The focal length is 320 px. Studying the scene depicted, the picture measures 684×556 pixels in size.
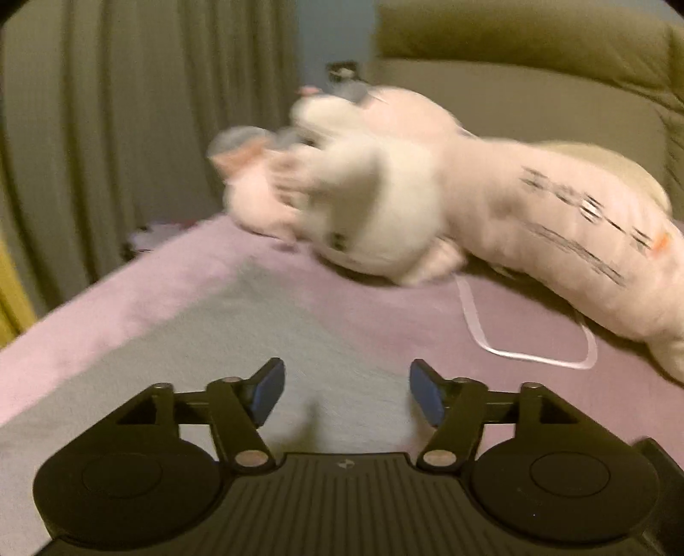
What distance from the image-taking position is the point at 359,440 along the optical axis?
20.6 centimetres

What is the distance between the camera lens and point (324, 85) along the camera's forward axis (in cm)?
115.7

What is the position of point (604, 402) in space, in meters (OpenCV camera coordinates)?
(0.232, 0.103, 0.205)

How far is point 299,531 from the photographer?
3.8 cm

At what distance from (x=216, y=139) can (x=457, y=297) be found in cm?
118.8

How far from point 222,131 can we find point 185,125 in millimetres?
165

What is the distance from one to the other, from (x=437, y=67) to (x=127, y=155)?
3.582ft

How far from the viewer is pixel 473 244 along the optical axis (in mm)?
337

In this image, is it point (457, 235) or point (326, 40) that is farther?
point (326, 40)

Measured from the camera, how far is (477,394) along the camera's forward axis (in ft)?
0.27

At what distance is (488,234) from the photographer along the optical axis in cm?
31.3

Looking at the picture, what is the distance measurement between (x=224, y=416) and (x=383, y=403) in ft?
0.58

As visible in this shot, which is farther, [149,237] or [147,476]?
[149,237]

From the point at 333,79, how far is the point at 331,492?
1.41 m

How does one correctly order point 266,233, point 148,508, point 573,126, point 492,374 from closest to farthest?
1. point 148,508
2. point 492,374
3. point 266,233
4. point 573,126

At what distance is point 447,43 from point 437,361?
821mm

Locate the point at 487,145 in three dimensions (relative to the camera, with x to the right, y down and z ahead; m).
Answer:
(0.147, -0.153, 0.290)

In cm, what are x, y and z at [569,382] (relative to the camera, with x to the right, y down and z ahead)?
(20.3, 8.6, 23.3)

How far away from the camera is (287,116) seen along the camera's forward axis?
1287 millimetres

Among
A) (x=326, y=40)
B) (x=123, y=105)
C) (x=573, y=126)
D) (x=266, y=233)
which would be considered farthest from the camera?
(x=326, y=40)

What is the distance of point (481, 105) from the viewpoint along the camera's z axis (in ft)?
2.29

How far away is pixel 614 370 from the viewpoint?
23.1 cm

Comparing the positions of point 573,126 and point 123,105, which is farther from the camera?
point 123,105
